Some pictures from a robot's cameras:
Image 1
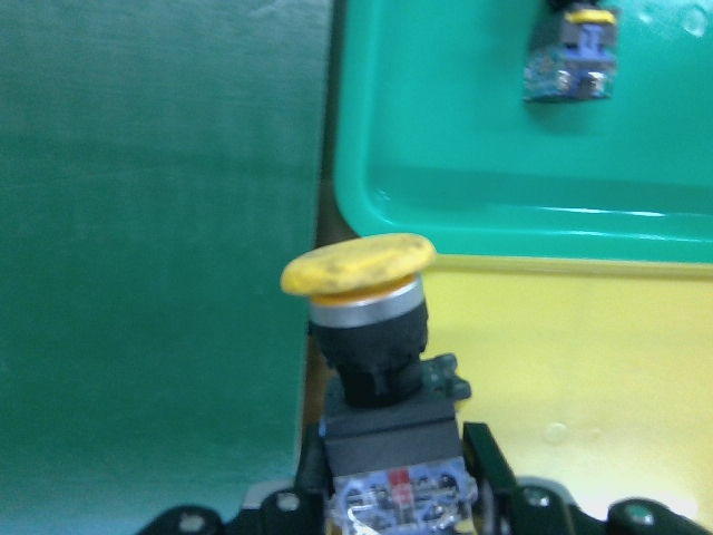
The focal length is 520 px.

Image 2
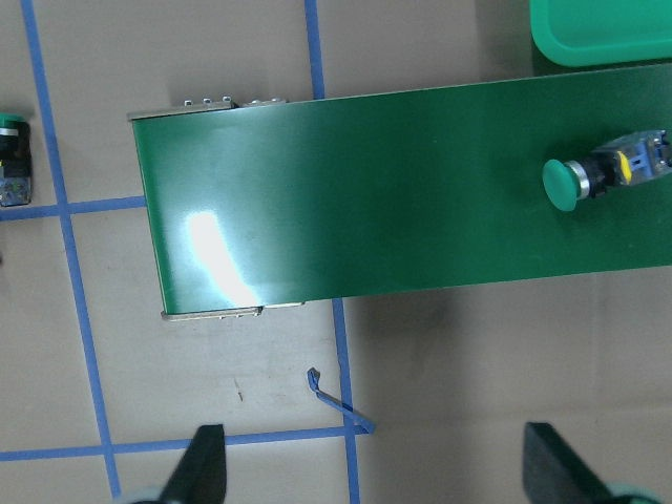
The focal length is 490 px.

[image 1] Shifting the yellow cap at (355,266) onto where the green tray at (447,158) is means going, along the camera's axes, 2 inches right, 2 inches up and 6 inches forward.
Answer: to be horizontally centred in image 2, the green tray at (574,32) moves left.
